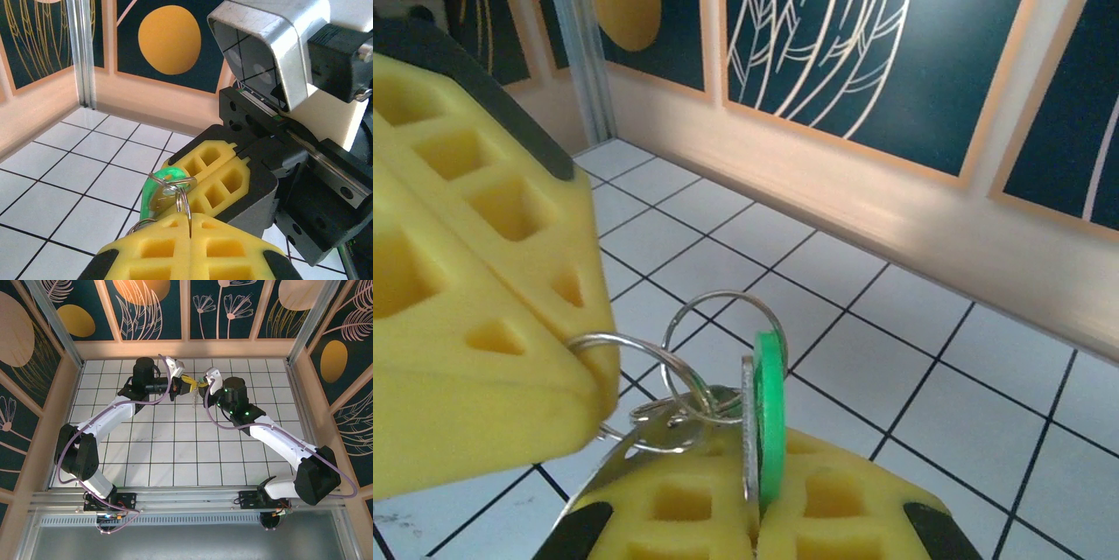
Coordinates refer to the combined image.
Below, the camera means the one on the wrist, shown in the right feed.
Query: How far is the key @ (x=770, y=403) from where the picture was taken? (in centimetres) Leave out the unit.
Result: 6.0
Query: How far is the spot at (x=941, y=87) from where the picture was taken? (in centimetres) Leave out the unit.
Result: 42.8
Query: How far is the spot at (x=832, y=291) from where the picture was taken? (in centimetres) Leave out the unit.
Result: 50.3
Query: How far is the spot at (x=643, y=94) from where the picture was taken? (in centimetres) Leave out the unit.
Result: 70.7
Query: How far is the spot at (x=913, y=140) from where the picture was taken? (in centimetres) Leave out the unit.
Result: 47.1
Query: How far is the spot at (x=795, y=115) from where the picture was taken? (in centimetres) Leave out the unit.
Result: 54.8
